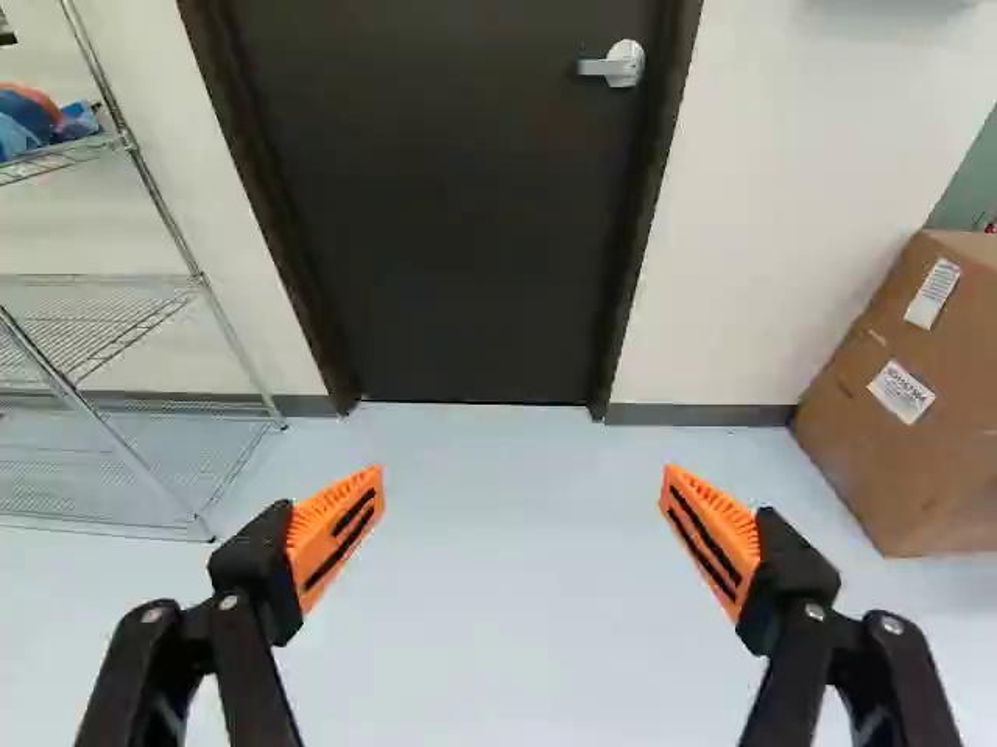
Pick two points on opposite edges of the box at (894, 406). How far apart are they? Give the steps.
Physical size ≈ 73.0 cm
Opposite edges: (894, 265), (894, 554)
Apparent size = 554 - 265 = 289 px
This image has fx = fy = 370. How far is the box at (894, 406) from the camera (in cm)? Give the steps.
Distance = focal length × physical size / apparent size = 370 × 73.0 / 289 = 93.5 cm
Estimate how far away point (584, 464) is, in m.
1.147
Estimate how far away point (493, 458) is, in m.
1.165
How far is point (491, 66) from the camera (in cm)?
78.3
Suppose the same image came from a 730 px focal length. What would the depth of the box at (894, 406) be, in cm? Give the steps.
Distance = focal length × physical size / apparent size = 730 × 73.0 / 289 = 184.4 cm
